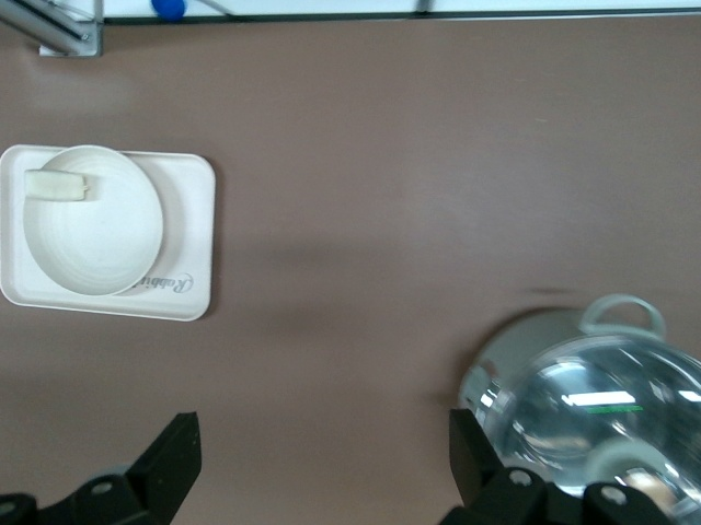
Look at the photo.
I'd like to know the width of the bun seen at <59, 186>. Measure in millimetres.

40 mm.

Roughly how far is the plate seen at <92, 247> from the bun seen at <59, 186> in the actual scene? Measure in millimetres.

91 mm.

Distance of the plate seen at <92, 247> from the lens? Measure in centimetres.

58.1 cm.

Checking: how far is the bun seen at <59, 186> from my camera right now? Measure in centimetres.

56.8 cm.

